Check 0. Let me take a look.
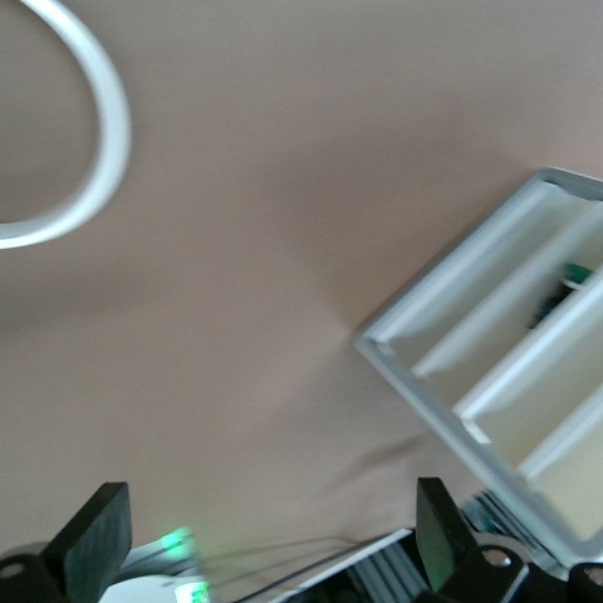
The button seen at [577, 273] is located 16.8 in from the end effector's fingertips.
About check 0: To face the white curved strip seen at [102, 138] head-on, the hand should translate 5.1 in to the left and 6.4 in up.
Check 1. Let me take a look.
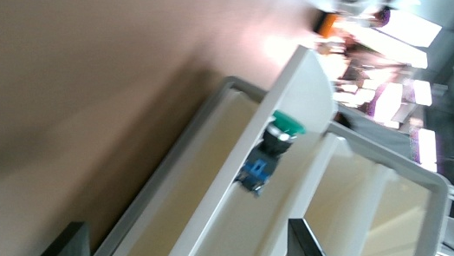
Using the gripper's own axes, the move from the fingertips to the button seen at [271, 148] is 2.7 in to the right, 0.0 in up and 6.4 in forward.
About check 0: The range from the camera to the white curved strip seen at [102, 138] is 13.0 in.
